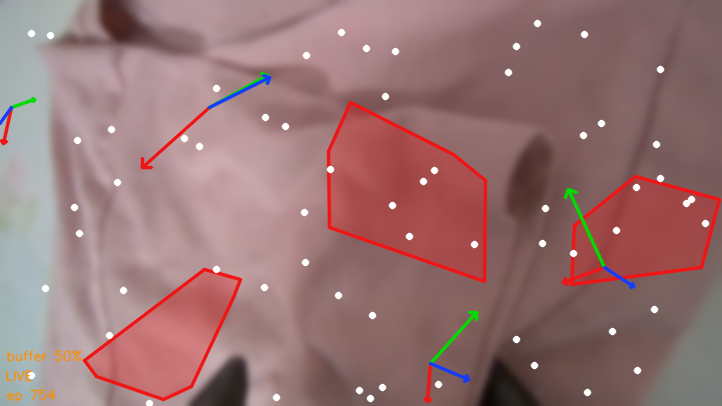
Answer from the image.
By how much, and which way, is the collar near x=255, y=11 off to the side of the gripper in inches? 1.7 to the left
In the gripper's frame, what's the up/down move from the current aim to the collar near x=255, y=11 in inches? 3.4 up
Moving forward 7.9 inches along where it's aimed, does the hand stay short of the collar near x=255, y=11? No
